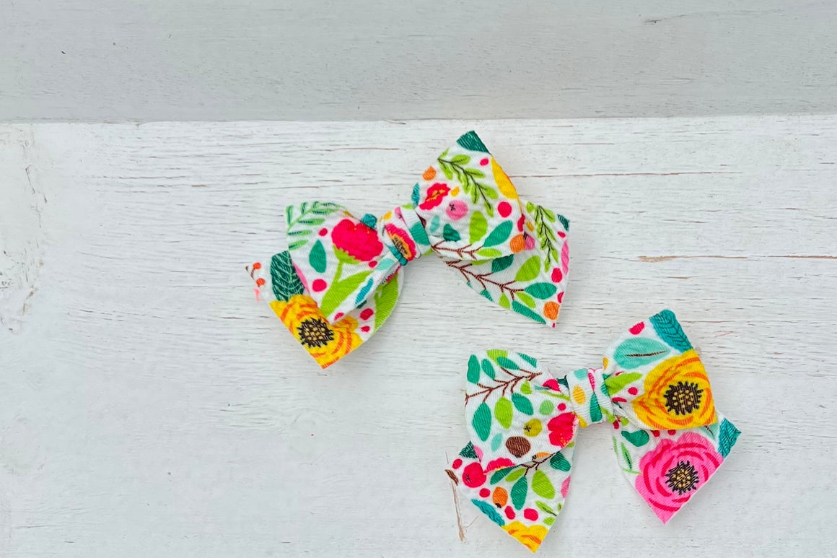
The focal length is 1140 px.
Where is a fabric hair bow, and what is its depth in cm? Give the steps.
Location: (438, 220)
Edge pixels: (257, 289), (566, 220)
Span in the image = √((566 − 257)² + (289 − 220)²) = 317 px
True span ≈ 8.6 cm
Depth = focal length × true span / span in the image = 1140 × 8.6 / 317 = 30.9 cm
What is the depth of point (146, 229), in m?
0.33
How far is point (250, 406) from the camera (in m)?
0.33
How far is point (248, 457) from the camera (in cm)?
32.8
